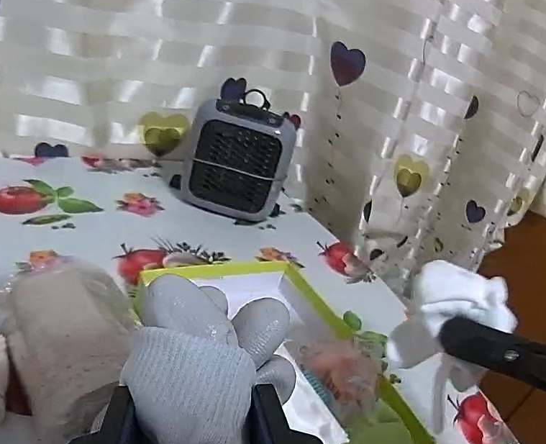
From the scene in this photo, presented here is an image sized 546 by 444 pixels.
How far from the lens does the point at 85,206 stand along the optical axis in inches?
18.37

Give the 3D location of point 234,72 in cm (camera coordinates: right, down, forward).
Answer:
(-4.8, -21.1, 59.9)

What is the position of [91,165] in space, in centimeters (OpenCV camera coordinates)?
(-24.0, -8.1, 55.7)

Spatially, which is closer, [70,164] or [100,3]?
[100,3]

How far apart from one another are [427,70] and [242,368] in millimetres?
681

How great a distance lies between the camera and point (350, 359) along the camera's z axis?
1.027 feet

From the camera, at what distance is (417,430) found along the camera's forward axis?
290 millimetres

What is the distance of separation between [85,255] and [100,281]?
0.13 meters

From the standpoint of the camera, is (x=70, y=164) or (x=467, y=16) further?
(x=467, y=16)

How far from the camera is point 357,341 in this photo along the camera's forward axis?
0.34 m

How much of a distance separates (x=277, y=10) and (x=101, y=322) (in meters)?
0.50

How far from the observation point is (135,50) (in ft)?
1.68

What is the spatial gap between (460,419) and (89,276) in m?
0.34

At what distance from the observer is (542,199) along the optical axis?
894mm

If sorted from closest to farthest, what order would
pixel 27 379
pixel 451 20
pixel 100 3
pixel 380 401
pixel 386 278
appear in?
pixel 27 379 < pixel 380 401 < pixel 100 3 < pixel 451 20 < pixel 386 278

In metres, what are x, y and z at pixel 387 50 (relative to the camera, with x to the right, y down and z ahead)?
(0.169, -0.246, 0.588)

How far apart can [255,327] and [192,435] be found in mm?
36

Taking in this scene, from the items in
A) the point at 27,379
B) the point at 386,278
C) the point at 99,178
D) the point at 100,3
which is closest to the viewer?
the point at 27,379

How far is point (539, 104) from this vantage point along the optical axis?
0.76 metres

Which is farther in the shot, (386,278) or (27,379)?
(386,278)

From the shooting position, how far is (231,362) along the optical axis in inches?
4.17

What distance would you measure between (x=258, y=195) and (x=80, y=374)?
0.34 meters

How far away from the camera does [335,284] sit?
48.9 cm
